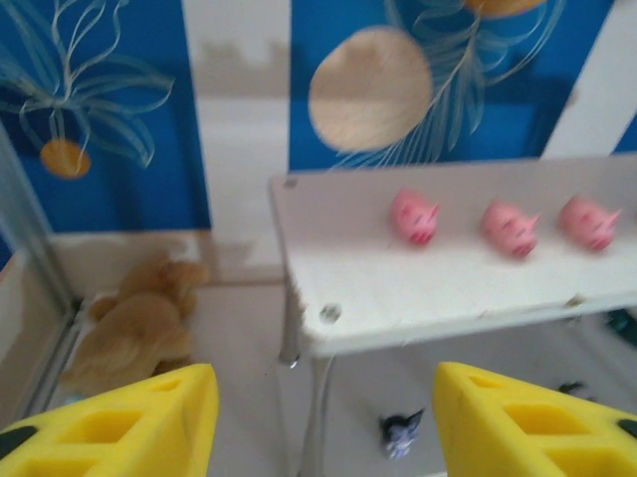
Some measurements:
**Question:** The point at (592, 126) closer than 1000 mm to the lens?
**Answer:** Yes.

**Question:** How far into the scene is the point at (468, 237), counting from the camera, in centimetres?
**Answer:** It's roughly 31.9 cm from the lens.

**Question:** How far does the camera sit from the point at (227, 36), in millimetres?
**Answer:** The depth is 472 mm.

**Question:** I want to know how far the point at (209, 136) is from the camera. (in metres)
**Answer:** It's 0.548 m away.

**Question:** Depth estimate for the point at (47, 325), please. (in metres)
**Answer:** About 0.636 m from the camera.

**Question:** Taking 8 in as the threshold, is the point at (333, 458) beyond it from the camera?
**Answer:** Yes.

